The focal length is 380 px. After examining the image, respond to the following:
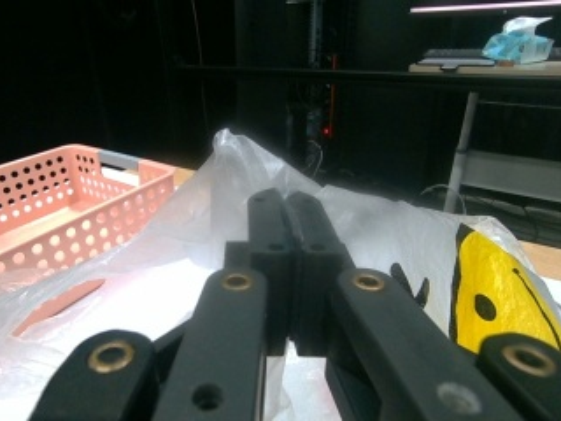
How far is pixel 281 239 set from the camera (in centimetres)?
8.7

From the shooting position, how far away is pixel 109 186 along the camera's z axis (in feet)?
1.54

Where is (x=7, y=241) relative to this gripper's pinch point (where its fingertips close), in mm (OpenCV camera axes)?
(-322, 30, 310)

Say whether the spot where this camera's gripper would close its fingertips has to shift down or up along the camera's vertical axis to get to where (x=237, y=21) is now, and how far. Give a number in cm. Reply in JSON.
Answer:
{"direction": "up", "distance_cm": 66.2}

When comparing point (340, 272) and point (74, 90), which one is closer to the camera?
point (340, 272)

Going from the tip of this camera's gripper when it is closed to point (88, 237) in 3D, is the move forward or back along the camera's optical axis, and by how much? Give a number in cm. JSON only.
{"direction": "forward", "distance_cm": 21.7}

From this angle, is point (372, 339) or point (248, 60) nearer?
point (372, 339)

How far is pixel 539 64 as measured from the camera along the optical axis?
41.74 inches

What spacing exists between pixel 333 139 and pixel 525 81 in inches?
46.99

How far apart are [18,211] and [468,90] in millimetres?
962

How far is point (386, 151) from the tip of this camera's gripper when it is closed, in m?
1.82

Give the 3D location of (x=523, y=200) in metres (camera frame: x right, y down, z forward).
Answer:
(1.004, -0.040, 1.661)

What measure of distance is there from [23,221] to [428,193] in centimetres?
159.6

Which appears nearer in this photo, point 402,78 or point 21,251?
point 21,251

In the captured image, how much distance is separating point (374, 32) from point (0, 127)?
5.257 feet

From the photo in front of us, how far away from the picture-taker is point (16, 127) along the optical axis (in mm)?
1095

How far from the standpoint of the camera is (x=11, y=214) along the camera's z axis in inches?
17.62

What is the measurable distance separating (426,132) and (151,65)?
115.0 cm

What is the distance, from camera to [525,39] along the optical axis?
1.06m

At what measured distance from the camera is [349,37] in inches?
74.78

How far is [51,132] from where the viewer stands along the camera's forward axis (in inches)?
47.59

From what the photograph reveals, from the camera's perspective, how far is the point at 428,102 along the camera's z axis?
1.63m

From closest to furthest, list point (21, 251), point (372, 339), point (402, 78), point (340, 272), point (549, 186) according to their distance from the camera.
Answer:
point (372, 339) → point (340, 272) → point (21, 251) → point (402, 78) → point (549, 186)

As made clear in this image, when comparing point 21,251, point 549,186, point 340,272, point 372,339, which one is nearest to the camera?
point 372,339

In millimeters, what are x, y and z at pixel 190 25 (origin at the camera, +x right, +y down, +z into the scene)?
(-334, -682, 1375)

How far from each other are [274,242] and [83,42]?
4.834 ft

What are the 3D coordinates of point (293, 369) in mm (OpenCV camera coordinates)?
(8, 107, 259)
